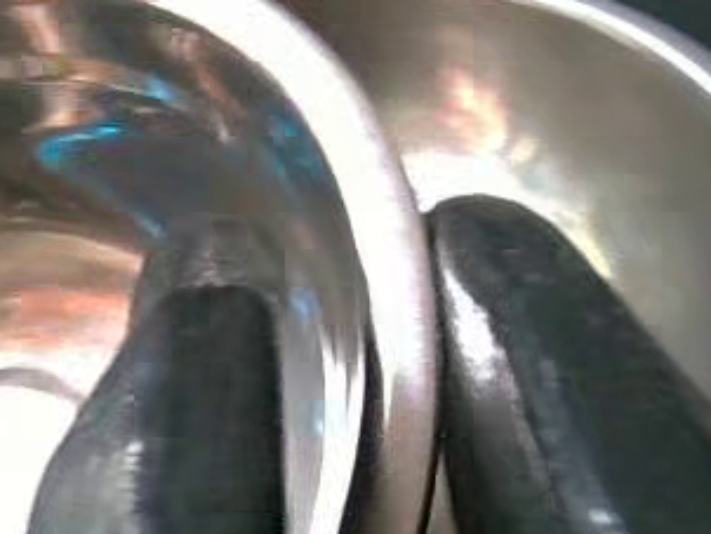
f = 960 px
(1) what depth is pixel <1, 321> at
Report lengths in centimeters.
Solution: 15.1 centimeters
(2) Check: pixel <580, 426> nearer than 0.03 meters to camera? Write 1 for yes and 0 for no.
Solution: 0
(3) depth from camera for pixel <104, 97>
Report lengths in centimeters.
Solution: 13.4 centimeters
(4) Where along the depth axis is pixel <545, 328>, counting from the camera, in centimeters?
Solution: 7.1 centimeters
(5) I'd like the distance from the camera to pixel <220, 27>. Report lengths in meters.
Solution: 0.109 meters
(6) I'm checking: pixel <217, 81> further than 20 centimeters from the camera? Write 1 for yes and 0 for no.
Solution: 0
